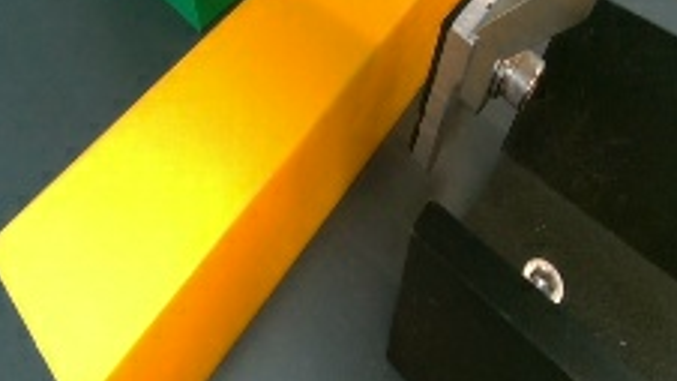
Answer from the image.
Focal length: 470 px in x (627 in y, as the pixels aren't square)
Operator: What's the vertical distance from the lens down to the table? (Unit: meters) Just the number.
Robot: 0.120
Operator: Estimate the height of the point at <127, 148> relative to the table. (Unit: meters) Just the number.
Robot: 0.037
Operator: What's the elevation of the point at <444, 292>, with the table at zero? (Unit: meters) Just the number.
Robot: 0.042
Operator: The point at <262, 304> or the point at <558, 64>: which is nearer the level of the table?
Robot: point at <262, 304>
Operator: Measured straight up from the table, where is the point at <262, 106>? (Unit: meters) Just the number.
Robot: 0.037
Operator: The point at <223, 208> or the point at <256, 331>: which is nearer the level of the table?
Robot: point at <256, 331>
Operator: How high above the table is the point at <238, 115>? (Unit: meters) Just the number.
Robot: 0.037
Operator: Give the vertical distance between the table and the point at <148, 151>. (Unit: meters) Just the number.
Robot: 0.037
